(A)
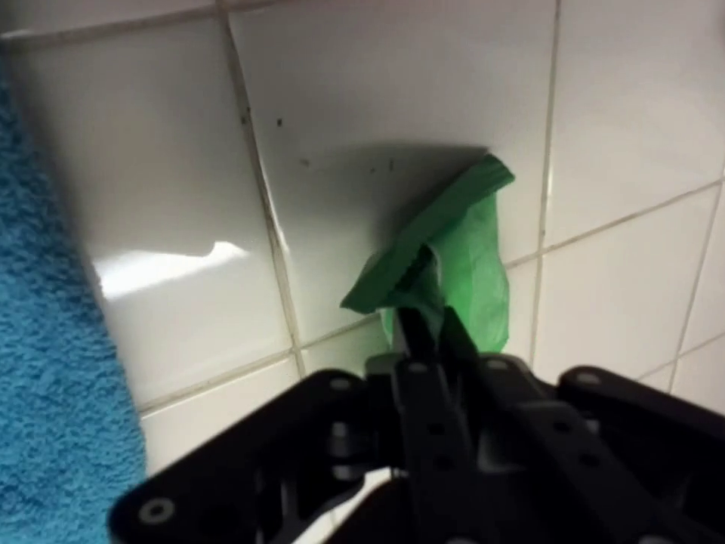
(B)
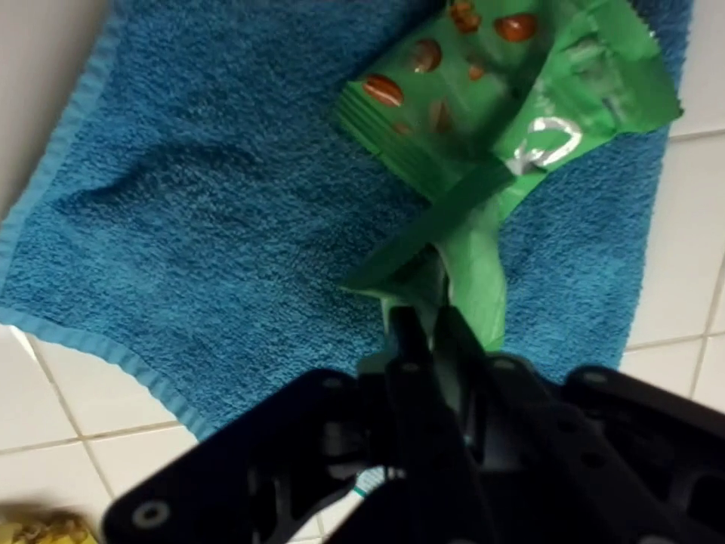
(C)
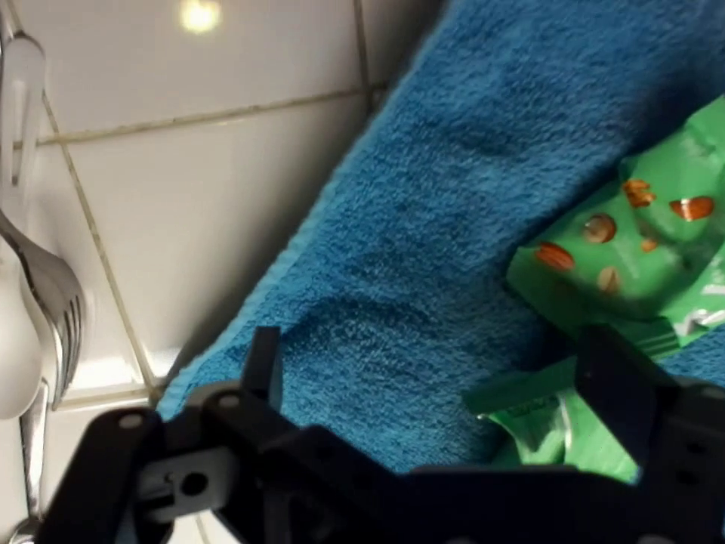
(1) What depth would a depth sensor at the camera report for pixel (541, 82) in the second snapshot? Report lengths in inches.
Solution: Estimated at 7.5 inches.
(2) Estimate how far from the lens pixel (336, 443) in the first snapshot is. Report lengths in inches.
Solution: It's roughly 4.7 inches from the lens.
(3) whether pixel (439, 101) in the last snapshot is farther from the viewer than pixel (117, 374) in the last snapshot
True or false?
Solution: false
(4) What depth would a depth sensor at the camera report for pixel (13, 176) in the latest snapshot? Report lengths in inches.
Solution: I'd estimate 7.7 inches.
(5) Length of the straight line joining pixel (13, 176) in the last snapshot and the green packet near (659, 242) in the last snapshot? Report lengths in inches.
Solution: Roughly 9.2 inches.
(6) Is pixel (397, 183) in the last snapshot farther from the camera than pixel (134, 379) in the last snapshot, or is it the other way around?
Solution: Pixel (134, 379) in the last snapshot, by depth.
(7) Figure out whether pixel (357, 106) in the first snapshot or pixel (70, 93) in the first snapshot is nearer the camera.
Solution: That's pixel (70, 93) in the first snapshot.
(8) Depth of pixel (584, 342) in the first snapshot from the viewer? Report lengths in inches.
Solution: That's 11.0 inches.
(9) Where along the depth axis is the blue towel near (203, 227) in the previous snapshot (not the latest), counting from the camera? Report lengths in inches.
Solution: It's about 8.2 inches away.
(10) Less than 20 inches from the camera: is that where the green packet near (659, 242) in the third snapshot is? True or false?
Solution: true
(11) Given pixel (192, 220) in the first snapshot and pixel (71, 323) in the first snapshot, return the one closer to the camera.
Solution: Closer: pixel (71, 323) in the first snapshot
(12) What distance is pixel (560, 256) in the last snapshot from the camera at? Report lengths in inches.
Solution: 8.3 inches, roughly.
